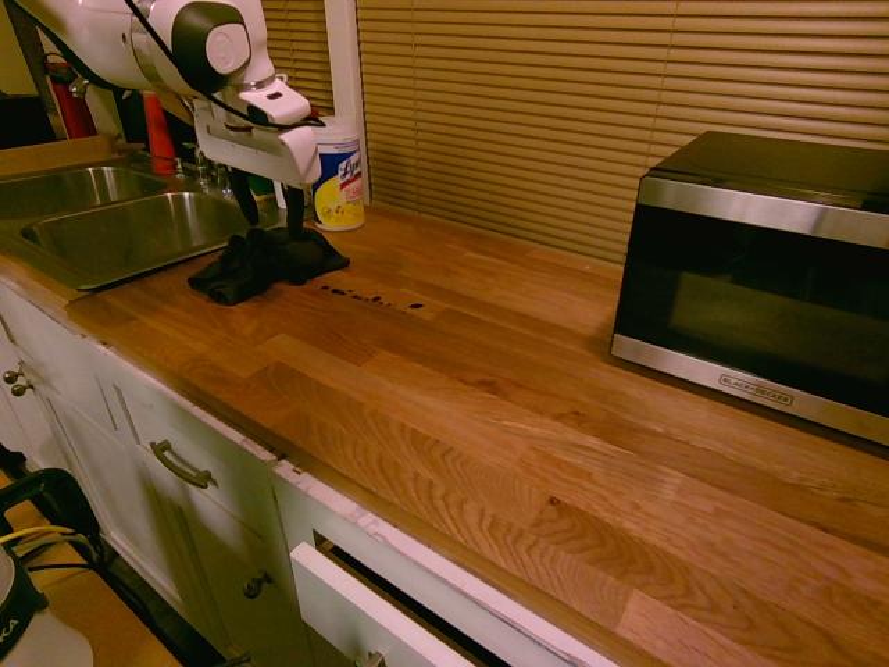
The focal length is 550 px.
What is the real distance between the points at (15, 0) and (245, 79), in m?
0.211
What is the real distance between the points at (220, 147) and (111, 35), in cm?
20.9
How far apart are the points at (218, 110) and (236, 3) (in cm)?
12.3
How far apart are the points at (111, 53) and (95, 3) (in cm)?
4.8
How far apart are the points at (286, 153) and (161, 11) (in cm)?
19.0
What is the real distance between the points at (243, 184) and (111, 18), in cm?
26.6
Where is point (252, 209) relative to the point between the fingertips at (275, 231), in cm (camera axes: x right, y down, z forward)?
-3.4, -3.3, -0.1
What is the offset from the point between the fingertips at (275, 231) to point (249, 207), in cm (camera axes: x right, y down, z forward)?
-3.7, -3.3, -0.7
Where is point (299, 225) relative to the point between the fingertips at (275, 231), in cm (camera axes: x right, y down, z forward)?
4.4, -0.1, -3.5
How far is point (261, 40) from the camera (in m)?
0.636
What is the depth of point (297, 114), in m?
0.658
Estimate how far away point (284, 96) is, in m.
0.661
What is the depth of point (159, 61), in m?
0.540
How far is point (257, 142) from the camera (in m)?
0.699
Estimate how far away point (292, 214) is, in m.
0.751
